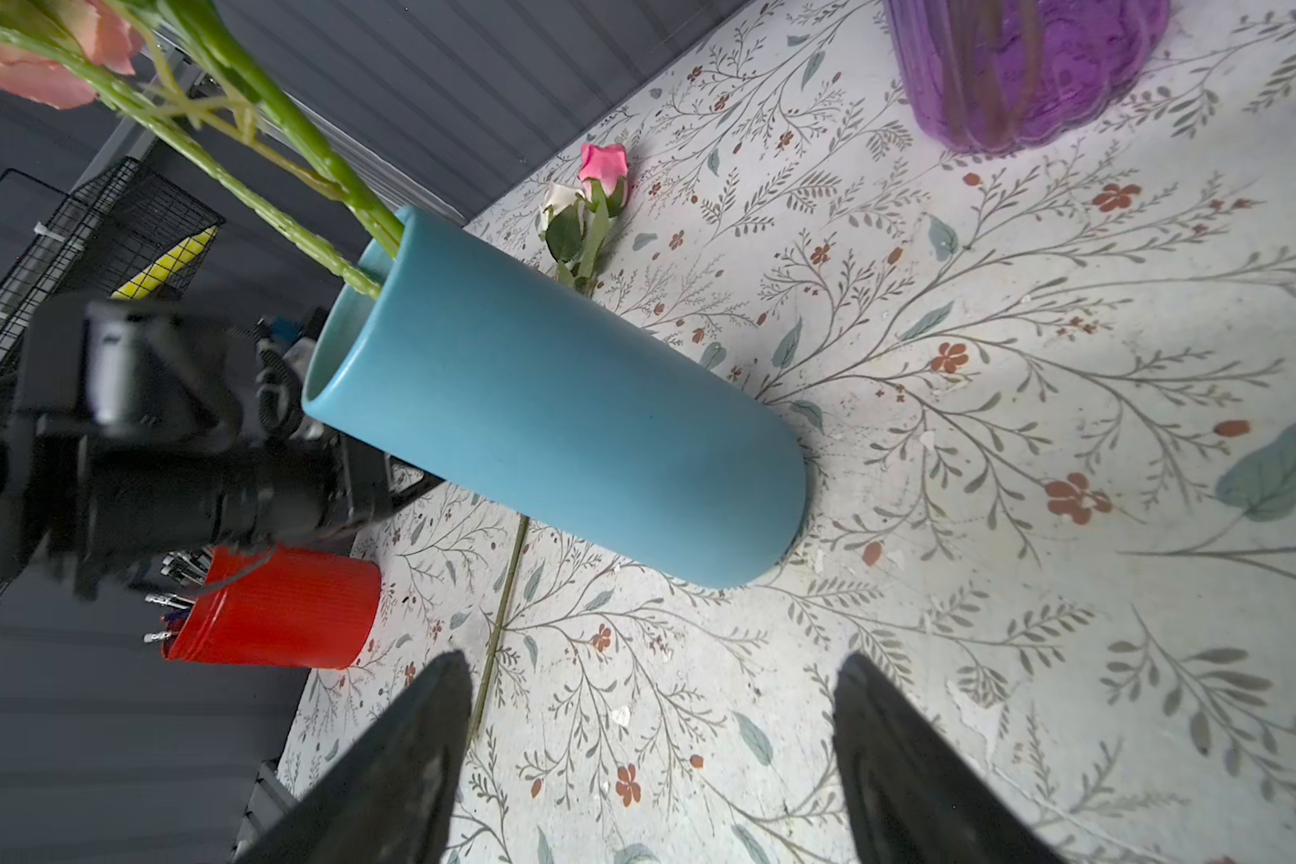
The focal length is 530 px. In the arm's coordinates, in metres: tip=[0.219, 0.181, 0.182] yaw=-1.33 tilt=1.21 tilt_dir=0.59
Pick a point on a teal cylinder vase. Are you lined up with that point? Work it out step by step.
Teal cylinder vase: pixel (483, 373)
Where the gripper would land if lowered straight down: (949, 729)
Offset right in the image ≈ -0.051 m
Offset up in the image ≈ 0.081 m
Image right, in the arm's axes = (cos(yaw), sin(yaw)) = (cos(-1.33), sin(-1.33)) = (0.238, -0.971)
Image up, in the arm's axes = (-sin(yaw), cos(yaw)) = (0.971, 0.238)
Move = offset right × image right + offset up × image up = -0.051 × (0.238, -0.971) + 0.081 × (0.971, 0.238) = (0.067, 0.069) m
Goal = tip + move = (0.219, 0.181) + (0.067, 0.069) = (0.286, 0.250) m
Distance to move = √(0.067² + 0.069²) = 0.096 m
Lined up (within 0.02 m)? 0.096 ≥ 0.02, so no
